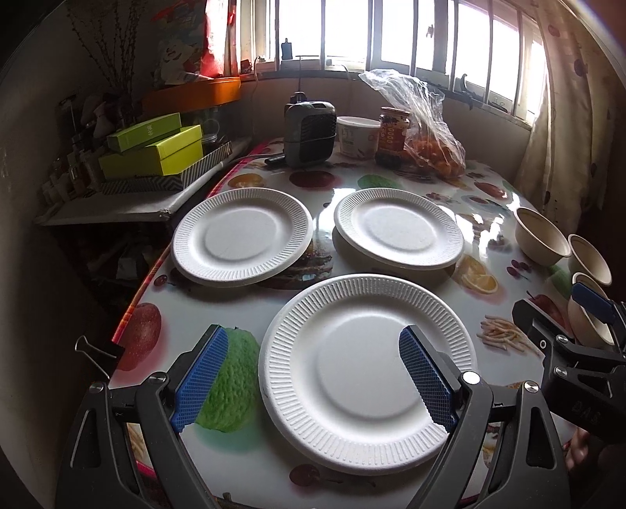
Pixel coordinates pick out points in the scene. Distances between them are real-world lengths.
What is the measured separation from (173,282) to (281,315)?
13.4 centimetres

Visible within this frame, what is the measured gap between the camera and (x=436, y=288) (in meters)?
0.229

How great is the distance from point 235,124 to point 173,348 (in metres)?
0.714

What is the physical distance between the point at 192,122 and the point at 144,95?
9.83 inches

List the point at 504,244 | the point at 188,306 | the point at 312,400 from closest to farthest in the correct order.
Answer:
the point at 312,400 < the point at 188,306 < the point at 504,244

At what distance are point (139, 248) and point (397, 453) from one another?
76.8 centimetres

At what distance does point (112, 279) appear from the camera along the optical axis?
57.2 cm

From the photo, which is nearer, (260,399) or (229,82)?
(260,399)

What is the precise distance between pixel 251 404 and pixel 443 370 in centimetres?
13.6

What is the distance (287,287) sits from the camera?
233mm

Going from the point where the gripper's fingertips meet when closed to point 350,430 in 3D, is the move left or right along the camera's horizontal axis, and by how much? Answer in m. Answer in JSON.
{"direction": "right", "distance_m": 0.027}

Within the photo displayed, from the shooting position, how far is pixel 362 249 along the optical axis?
248 millimetres

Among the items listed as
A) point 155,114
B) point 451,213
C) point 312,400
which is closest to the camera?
point 312,400

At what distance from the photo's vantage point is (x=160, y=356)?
17.1 cm

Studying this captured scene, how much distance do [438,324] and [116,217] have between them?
0.563m

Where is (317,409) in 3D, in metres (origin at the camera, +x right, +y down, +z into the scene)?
(0.004, 0.102, 0.145)

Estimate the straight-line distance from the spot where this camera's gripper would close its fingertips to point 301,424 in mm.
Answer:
70

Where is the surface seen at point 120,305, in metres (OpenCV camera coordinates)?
(-0.731, 0.164, 0.697)

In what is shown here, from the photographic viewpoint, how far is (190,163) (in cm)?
46.5

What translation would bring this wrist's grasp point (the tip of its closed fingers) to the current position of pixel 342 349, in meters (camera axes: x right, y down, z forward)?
(0.025, 0.035, 0.052)

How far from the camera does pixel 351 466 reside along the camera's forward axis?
106mm

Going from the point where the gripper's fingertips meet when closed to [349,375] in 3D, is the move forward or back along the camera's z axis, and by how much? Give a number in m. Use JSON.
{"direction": "forward", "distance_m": 0.036}

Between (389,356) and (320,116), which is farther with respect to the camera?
(320,116)

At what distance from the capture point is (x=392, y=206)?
333 millimetres

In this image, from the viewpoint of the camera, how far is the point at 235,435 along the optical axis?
13.1 centimetres

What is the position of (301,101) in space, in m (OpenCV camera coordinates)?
(-0.020, -0.313, 0.394)

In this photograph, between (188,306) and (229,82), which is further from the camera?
(229,82)
